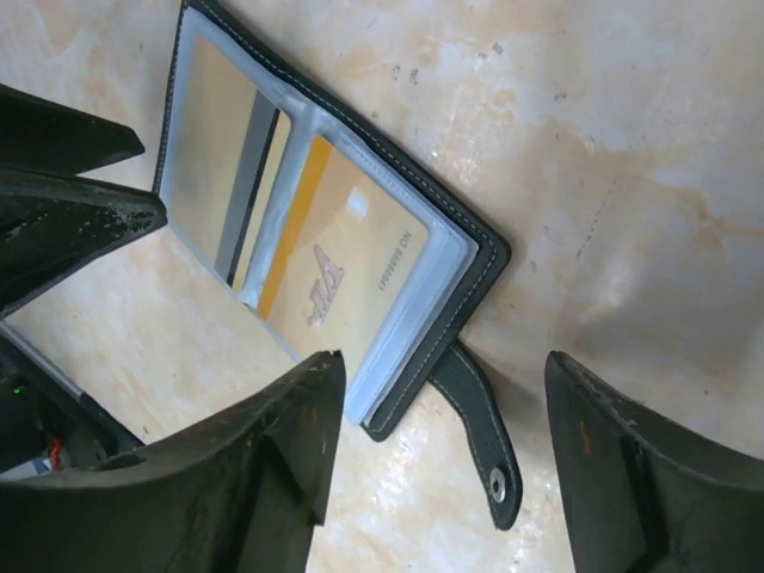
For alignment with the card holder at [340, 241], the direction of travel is left.
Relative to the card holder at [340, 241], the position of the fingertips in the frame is lower.
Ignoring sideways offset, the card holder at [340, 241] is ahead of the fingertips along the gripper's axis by 0.047 meters.
